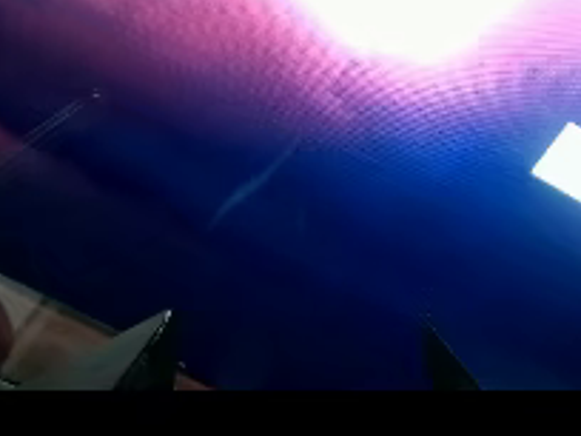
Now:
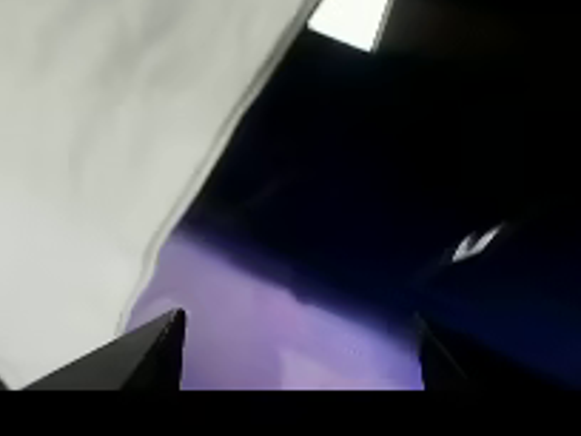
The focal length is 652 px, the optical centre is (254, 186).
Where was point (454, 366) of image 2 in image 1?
on the gripper
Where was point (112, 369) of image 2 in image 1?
on the gripper
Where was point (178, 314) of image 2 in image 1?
on the gripper
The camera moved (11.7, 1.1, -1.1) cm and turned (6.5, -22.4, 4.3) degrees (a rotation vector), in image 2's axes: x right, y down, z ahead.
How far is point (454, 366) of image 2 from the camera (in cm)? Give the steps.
Match in image 1: it moves with the camera, so can't triangulate
Estimated depth ≈ 15.6 cm
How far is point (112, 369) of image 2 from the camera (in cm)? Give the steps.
Match in image 1: it moves with the camera, so can't triangulate
Estimated depth ≈ 14.6 cm
